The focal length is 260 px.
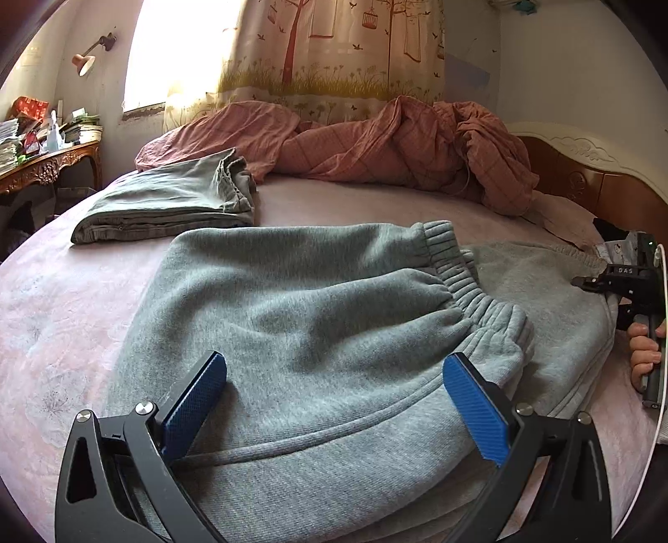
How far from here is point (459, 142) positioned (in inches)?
24.61

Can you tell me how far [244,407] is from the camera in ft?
0.328

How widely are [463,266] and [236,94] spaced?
45.70 inches

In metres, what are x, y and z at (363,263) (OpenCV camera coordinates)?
(0.022, -0.011, 0.193)

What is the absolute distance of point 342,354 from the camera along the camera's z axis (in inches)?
5.41

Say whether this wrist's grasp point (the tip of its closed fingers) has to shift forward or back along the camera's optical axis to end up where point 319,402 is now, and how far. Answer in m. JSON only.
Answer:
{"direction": "back", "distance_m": 0.022}

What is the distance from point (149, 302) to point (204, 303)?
0.137 feet

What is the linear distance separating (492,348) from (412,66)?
4.710 feet

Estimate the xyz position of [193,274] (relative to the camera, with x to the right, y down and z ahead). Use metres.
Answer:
(-0.102, -0.003, 0.167)

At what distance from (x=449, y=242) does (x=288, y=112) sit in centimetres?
88.9

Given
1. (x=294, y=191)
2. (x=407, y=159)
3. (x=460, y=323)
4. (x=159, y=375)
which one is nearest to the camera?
(x=159, y=375)

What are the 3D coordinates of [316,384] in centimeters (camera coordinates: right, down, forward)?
(-0.9, 5.4, 12.2)

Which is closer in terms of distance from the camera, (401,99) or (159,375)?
(159,375)

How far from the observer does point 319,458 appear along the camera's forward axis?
0.079 meters

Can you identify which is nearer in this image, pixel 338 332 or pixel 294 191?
pixel 338 332

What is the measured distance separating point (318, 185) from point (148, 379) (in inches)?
24.23

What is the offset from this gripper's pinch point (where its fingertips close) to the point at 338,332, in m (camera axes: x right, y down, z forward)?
(0.003, -0.003, 0.018)

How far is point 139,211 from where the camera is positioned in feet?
0.952

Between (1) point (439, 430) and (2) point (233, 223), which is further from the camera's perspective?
(2) point (233, 223)

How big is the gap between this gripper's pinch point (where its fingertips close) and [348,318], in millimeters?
26

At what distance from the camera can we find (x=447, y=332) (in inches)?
5.43

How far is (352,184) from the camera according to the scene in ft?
2.240

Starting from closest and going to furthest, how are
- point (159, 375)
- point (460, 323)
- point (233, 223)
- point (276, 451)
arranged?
point (276, 451) < point (159, 375) < point (460, 323) < point (233, 223)

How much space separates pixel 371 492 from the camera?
67 mm

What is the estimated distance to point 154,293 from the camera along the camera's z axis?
14.7 cm

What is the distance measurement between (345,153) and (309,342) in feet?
2.058

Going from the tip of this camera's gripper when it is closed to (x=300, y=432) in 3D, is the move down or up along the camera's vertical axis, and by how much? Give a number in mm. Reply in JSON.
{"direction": "down", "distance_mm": 28}
